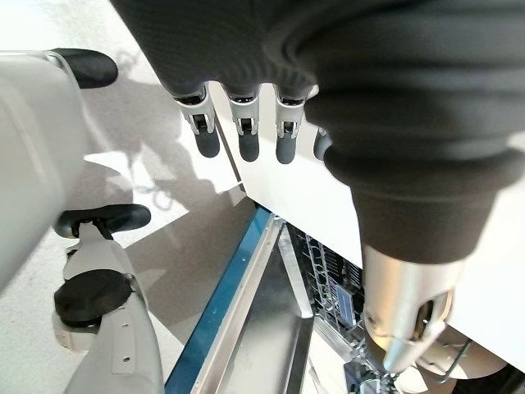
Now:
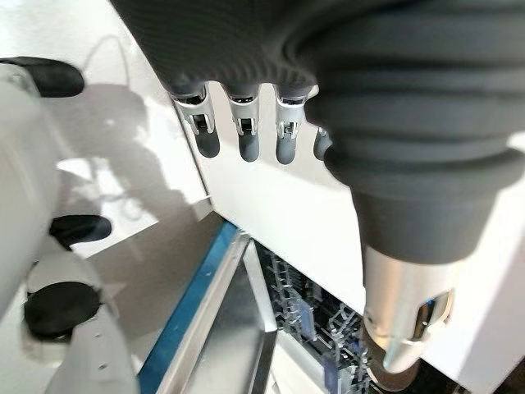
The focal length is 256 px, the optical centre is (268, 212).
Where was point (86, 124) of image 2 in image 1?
[120, 114]
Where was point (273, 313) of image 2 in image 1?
[309, 299]
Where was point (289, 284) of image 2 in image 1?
[326, 270]
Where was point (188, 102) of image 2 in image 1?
on the gripper
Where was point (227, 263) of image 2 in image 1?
[261, 249]
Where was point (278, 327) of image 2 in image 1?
[315, 314]
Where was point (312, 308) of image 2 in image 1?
[350, 295]
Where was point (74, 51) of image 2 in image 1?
[103, 40]
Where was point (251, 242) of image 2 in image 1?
[284, 227]
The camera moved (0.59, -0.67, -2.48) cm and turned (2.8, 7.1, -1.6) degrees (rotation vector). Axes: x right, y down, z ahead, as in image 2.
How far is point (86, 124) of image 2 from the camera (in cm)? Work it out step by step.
Match in image 1: (120, 114)
Lens distortion: small
Without the rotation = (120, 114) rotated by (-2.8, -7.1, 1.6) degrees = (80, 116)
Parallax in y = 116 − 124 = -8 px, too small to triangulate
Depth by eye ≈ 55.9 cm
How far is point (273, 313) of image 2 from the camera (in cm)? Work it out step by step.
Match in image 1: (309, 299)
Lens distortion: small
Without the rotation = (309, 299) rotated by (-2.8, -7.1, 1.6) degrees = (275, 313)
Parallax in x = 275 − 273 = 2 px, too small to triangulate
Depth by eye ≈ 86.2 cm
